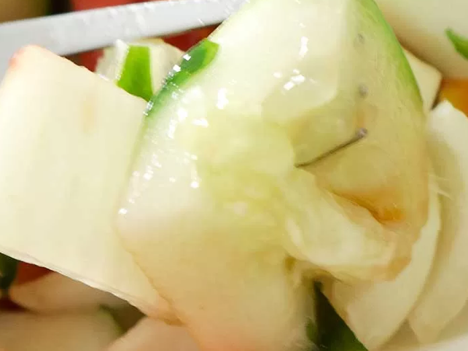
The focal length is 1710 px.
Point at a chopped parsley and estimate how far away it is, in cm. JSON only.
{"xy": [331, 349], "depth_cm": 17.6}
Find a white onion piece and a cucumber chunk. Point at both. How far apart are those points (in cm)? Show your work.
White onion piece: at (456, 219), depth: about 18.5 cm
Cucumber chunk: at (278, 167), depth: about 16.4 cm
Difference in the image plane: about 2.0 cm
Depth difference = 18.5 - 16.4 = 2.1 cm
Distance = sqrt(difference in the image plane^2 + depth difference^2) = sqrt(2.0^2 + 2.1^2) = 2.9 cm
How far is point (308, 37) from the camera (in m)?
0.167
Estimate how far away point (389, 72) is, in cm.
17.2
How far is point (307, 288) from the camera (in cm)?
17.5
